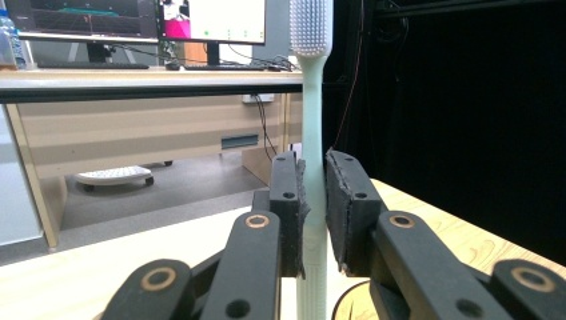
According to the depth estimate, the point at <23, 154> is 1121 mm from the camera.
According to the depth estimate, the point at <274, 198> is 78 mm from the camera.
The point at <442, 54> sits 1172 mm from the camera.
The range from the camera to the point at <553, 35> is 872 mm.
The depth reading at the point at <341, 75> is 1401 mm.
